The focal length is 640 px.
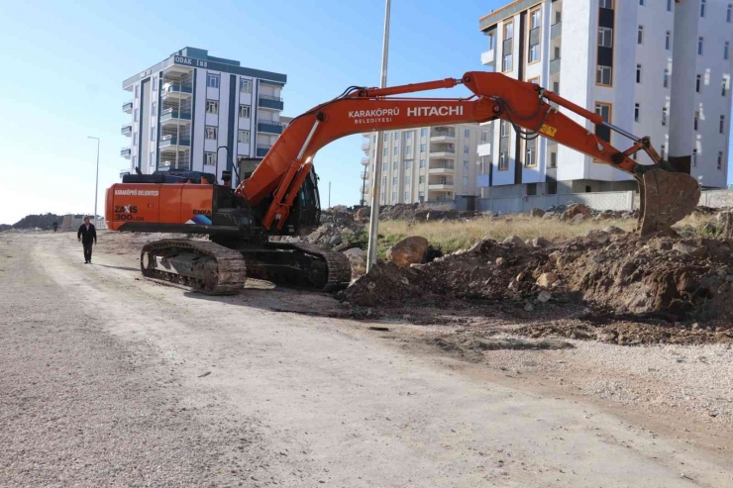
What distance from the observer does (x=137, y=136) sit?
76.9 m

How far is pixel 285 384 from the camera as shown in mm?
6402

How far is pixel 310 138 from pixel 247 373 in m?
7.73

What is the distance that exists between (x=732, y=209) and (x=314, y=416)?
17937mm

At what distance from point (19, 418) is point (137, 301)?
717 cm

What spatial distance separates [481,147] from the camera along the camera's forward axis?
157 ft

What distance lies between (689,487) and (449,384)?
2.68 meters

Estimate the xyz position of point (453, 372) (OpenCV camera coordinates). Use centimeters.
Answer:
(95, 140, 696)

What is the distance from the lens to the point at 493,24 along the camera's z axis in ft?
152

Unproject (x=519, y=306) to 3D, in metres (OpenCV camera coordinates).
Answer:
(2.80, 1.14, 11.70)

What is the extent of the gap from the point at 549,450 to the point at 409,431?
1.06 metres

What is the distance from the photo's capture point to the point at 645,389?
20.7 ft

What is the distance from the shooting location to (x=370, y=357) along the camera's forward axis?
25.2 feet

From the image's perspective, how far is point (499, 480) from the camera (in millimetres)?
4098

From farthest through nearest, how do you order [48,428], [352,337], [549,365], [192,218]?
[192,218], [352,337], [549,365], [48,428]

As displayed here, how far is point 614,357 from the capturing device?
25.4ft

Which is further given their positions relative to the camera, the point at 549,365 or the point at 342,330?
the point at 342,330

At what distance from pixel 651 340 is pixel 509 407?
151 inches

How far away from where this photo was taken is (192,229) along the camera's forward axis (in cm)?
1454

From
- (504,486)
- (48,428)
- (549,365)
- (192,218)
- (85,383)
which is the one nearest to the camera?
(504,486)

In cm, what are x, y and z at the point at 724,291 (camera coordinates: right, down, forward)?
(537, 71, 959)

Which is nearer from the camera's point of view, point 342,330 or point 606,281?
point 342,330

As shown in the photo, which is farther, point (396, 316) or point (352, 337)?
point (396, 316)
